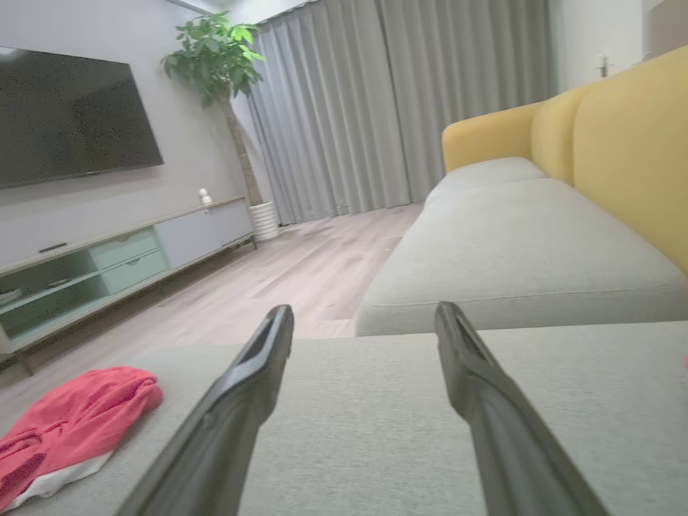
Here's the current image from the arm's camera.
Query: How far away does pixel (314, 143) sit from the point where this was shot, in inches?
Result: 160.3 inches
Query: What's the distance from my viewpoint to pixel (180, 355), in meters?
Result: 0.571 meters
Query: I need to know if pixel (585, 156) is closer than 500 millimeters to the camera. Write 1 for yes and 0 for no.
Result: 0
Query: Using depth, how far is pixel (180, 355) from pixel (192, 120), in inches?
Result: 131.4 inches
